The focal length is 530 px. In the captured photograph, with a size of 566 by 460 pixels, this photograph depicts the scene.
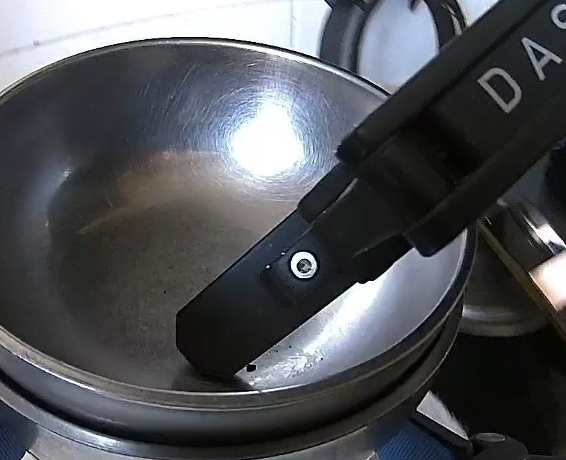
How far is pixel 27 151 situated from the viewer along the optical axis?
0.411 ft

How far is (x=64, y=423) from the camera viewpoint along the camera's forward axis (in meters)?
0.076

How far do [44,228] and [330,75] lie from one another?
0.281 feet

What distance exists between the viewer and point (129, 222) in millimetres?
143

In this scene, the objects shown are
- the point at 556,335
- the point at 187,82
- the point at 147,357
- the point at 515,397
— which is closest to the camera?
the point at 147,357

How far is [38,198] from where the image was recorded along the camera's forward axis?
12.7 centimetres

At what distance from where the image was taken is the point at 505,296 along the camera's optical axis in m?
0.372

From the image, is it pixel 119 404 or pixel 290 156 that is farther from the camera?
pixel 290 156

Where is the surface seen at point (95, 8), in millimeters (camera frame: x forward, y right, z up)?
(399, -149, 188)

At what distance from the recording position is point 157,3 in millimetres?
430

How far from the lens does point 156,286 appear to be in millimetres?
135

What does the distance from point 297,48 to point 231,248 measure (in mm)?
441

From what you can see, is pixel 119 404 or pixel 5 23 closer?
pixel 119 404

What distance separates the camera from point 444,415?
11.25 inches

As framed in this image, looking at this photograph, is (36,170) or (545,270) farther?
(545,270)

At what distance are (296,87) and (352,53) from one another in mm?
380

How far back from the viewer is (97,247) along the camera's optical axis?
0.446ft

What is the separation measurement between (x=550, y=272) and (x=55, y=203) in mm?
358

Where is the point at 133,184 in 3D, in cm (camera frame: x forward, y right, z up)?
(14.6, -4.2, 1.3)

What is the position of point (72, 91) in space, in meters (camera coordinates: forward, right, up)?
(0.132, -0.055, 0.038)

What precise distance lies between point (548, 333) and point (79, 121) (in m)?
0.337

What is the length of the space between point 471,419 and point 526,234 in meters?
0.171

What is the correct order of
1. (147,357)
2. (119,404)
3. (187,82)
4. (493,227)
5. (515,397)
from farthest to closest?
(493,227), (515,397), (187,82), (147,357), (119,404)
